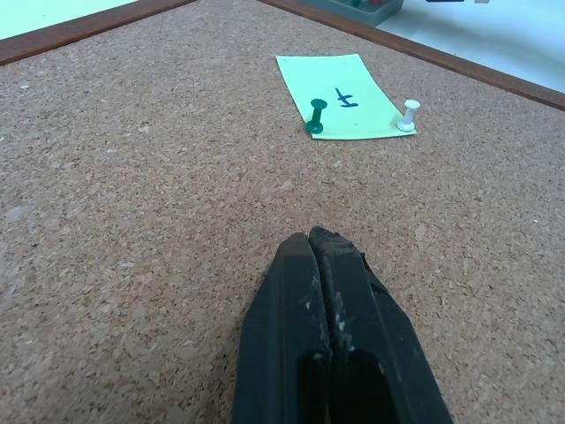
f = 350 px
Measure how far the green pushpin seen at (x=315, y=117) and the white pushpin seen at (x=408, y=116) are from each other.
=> 1.8 inches
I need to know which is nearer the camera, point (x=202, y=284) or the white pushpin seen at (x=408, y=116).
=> Point (x=202, y=284)
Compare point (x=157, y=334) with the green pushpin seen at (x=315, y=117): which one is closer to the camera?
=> Point (x=157, y=334)
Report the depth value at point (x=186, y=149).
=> 5.2 inches
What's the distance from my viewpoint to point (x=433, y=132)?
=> 6.4 inches
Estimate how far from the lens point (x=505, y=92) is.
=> 7.9 inches
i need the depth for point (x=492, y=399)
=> 3.4 inches
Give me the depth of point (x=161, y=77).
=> 6.4 inches
